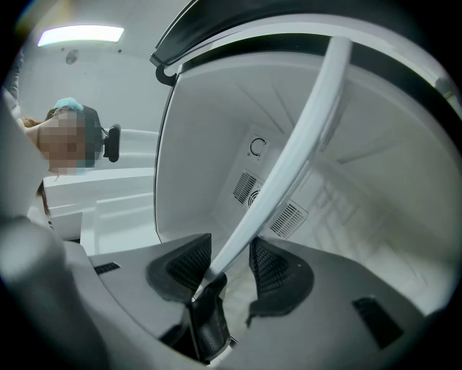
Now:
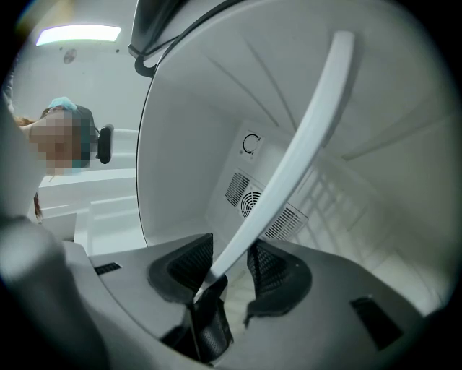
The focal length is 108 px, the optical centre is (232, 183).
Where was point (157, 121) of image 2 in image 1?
[177, 126]
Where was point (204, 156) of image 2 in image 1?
[216, 158]
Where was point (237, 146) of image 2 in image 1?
[244, 148]
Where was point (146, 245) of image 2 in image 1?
[159, 240]
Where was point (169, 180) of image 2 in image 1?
[184, 179]
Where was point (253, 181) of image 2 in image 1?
[259, 180]
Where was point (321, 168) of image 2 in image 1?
[319, 169]
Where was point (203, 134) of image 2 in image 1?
[216, 138]
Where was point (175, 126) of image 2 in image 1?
[193, 132]
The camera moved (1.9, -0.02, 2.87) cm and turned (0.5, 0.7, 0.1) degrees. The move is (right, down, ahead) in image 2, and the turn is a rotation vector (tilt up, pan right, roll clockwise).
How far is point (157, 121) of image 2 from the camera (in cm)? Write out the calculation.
In image 1: (177, 126)
Lens distortion: too large to triangulate
Depth ≈ 13.2 cm
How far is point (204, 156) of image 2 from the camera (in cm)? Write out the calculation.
In image 1: (216, 158)
Lens distortion: small
Corrected for the turn = (216, 158) rotated by (-0.5, -0.7, -0.1) degrees = (215, 159)
Shift in x = 215 - 204 = 11 px
Pixels from centre = 215 - 232 = -17 px
Depth = (focal length × move right - pixels from centre × move ahead) / shift = (108 × 1.9 - (-17) × 2.87) / 11 = (205.2 - (-48.79)) / 11 = 253.99 / 11 = 23.1 cm
